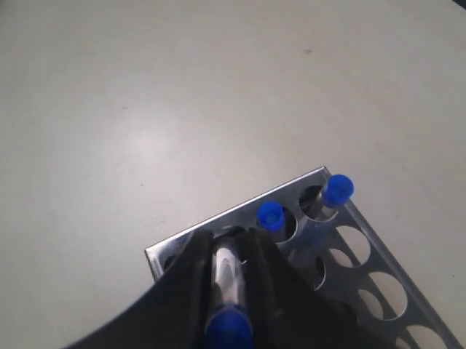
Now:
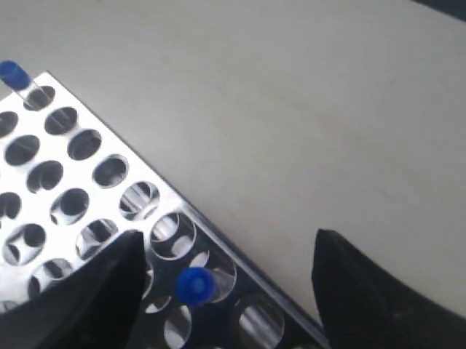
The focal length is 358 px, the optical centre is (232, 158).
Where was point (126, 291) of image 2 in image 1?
on the gripper
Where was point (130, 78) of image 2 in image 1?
[342, 153]
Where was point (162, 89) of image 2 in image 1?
[380, 179]
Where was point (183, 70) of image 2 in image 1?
[408, 164]
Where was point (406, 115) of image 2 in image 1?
out of view
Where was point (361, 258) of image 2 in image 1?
on the gripper
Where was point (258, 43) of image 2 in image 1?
out of view
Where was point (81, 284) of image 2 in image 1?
on the gripper
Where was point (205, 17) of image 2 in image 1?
[436, 105]
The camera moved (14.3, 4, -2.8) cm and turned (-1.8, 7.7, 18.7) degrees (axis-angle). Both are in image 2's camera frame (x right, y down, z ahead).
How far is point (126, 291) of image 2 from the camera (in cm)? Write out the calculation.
Match in image 1: it moves with the camera, so can't triangulate
Depth ≈ 10.0 cm
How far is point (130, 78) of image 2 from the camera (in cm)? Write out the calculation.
Match in image 1: (342, 153)
Lens distortion: small
Corrected for the turn = (342, 153) rotated by (1.8, -7.7, -18.7) degrees = (283, 116)
Parallax in x = 283 - 130 = 153 px
Pixels from centre = 283 - 232 = 51 px
Depth = (focal length · move right - pixels from centre · move ahead) / parallax = (358 · 14.3 - 51 · (-2.8)) / 153 = (5119.4 - (-142.8)) / 153 = 5262.2 / 153 = 34.4 cm
